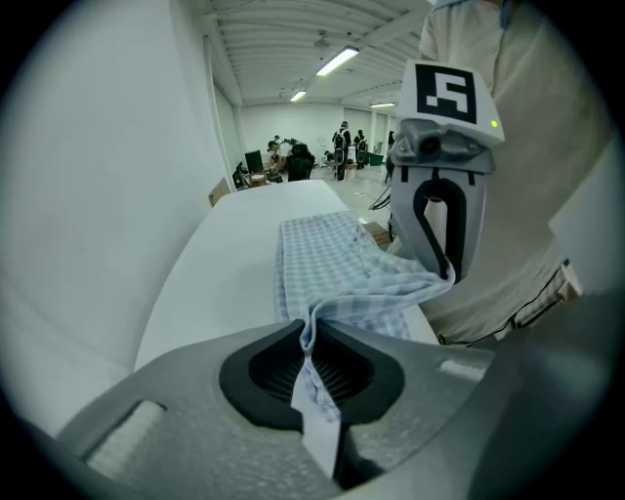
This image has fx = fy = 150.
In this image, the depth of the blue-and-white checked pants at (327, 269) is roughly 0.31 metres.
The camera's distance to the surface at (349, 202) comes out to 3.02 metres.
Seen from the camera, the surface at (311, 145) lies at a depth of 4.65 metres.
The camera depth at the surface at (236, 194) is 0.73 metres.
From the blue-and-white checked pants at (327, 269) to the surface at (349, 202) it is 3.00 metres.
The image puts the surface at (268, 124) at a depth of 3.97 metres.
